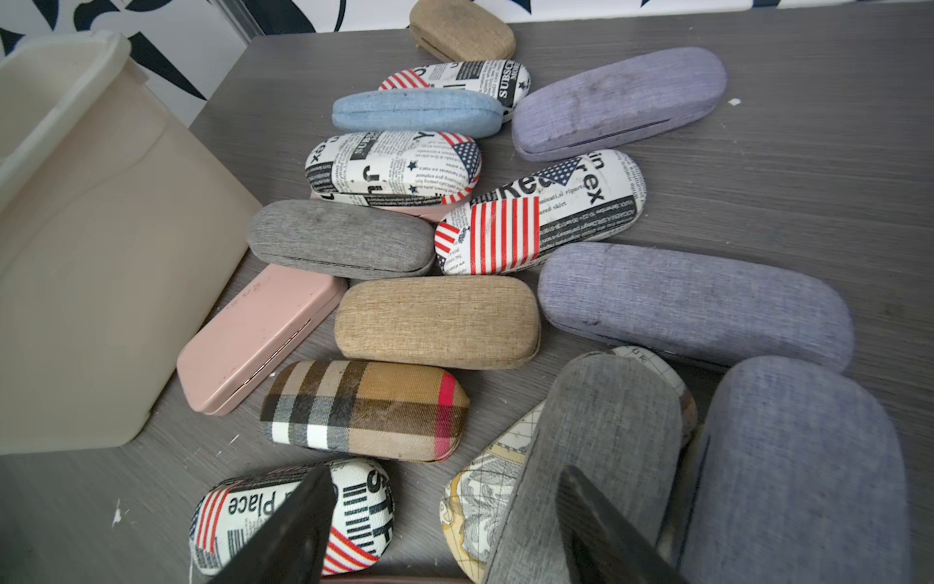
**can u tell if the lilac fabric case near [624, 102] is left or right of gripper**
right

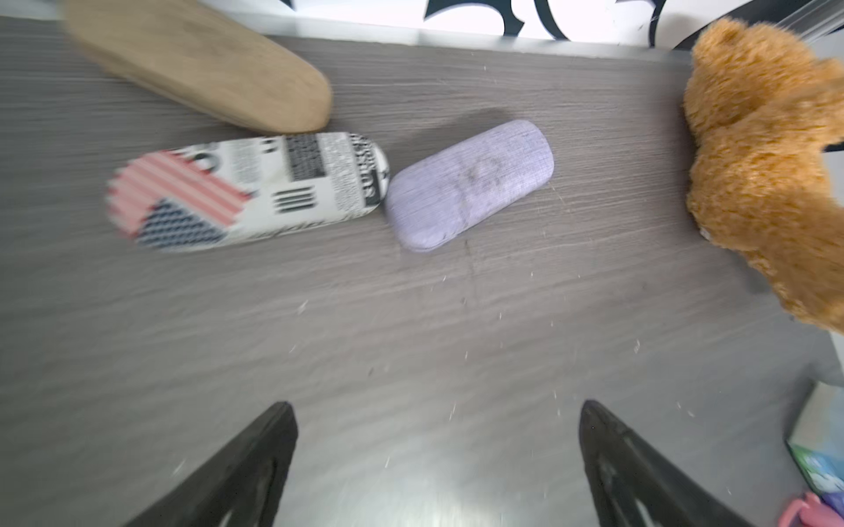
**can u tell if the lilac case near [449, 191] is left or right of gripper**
right

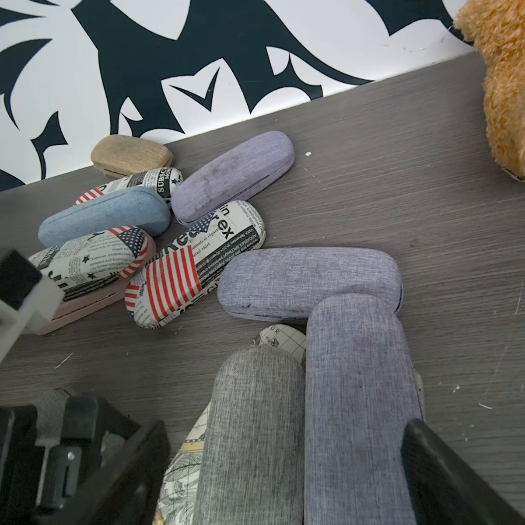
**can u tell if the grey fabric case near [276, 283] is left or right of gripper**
left

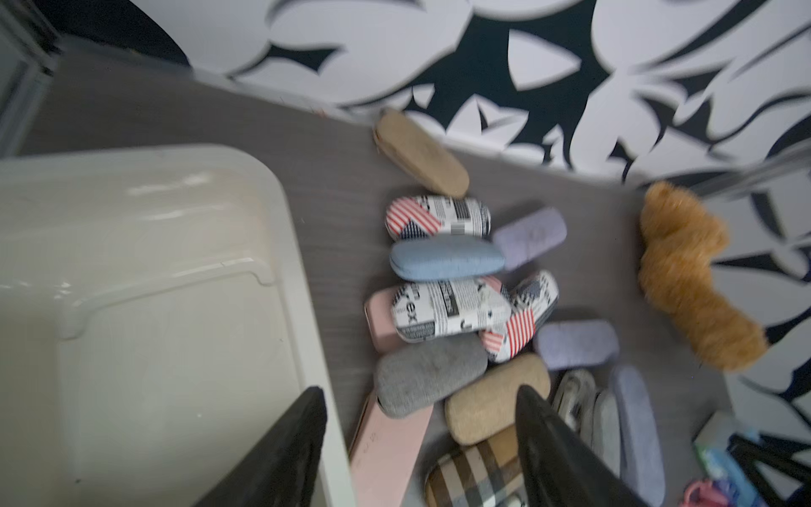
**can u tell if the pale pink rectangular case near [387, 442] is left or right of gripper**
left

